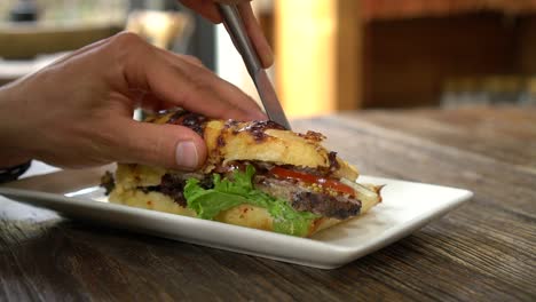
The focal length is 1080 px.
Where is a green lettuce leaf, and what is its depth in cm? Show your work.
Pixel: (244, 196)
Endpoints: (186, 185), (314, 219)
Size in the image = sqrt((314 - 186)**2 + (219 - 185)**2) = 132 px
True size ~ 8.3 cm
Depth = focal length * true size / size in the image = 1080 * 8.3 / 132 = 67.9 cm
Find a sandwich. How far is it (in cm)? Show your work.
Pixel: (249, 180)
Endpoints: (107, 173), (379, 189)
Size in the image = sqrt((379 - 107)**2 + (189 - 173)**2) = 272 px
True size ~ 17.1 cm
Depth = focal length * true size / size in the image = 1080 * 17.1 / 272 = 67.9 cm
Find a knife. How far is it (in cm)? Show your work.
Pixel: (253, 64)
Endpoints: (225, 5), (289, 129)
Size in the image = sqrt((289 - 225)**2 + (129 - 5)**2) = 140 px
True size ~ 9.7 cm
Depth = focal length * true size / size in the image = 1080 * 9.7 / 140 = 74.8 cm
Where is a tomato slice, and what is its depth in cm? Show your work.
Pixel: (313, 180)
Endpoints: (270, 169), (354, 191)
Size in the image = sqrt((354 - 270)**2 + (191 - 169)**2) = 87 px
True size ~ 5.3 cm
Depth = focal length * true size / size in the image = 1080 * 5.3 / 87 = 65.8 cm
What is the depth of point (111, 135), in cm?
69.3
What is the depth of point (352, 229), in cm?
68.0
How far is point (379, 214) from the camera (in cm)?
70.5
